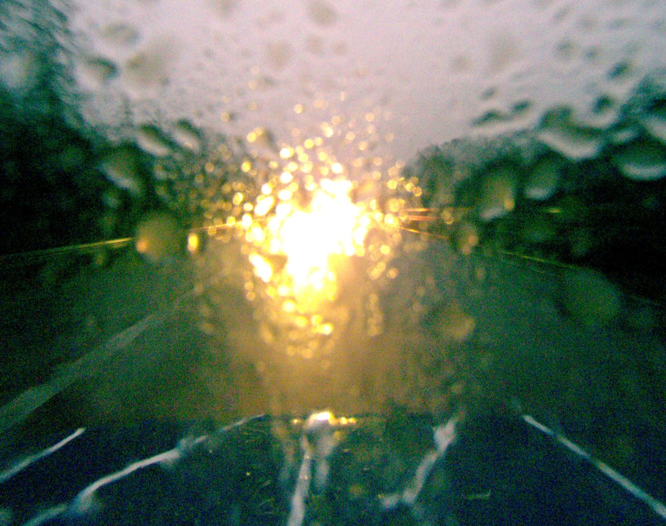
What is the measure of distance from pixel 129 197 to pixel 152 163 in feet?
11.9

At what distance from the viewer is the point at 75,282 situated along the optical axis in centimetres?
1014

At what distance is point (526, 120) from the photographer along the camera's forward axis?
65.4 m

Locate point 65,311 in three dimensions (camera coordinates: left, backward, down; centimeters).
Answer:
(475, -715, 83)

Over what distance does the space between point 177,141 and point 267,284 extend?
47923mm

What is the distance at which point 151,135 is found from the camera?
7451cm

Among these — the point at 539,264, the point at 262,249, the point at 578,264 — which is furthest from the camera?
the point at 262,249

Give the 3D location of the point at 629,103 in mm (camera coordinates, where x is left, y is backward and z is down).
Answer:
(-46526, -62203, -25222)

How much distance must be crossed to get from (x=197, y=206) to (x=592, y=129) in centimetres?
5885

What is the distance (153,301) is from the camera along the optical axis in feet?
25.6

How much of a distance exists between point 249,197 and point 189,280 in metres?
49.9

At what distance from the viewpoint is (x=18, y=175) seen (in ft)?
114

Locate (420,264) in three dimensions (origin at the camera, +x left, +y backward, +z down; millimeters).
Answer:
(-2448, -11653, -8)

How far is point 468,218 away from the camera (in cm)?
1971

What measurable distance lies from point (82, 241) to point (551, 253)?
1913 centimetres

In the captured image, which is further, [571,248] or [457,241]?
[457,241]

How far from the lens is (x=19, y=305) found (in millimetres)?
7713

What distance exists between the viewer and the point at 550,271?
10088mm

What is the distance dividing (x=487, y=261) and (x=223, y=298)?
789 centimetres

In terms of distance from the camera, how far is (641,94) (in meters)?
63.0

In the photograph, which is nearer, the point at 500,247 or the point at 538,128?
the point at 500,247

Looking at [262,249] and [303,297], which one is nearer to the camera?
[303,297]

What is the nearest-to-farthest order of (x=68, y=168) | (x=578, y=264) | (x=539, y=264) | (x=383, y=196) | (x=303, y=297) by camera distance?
(x=383, y=196) → (x=303, y=297) → (x=578, y=264) → (x=539, y=264) → (x=68, y=168)
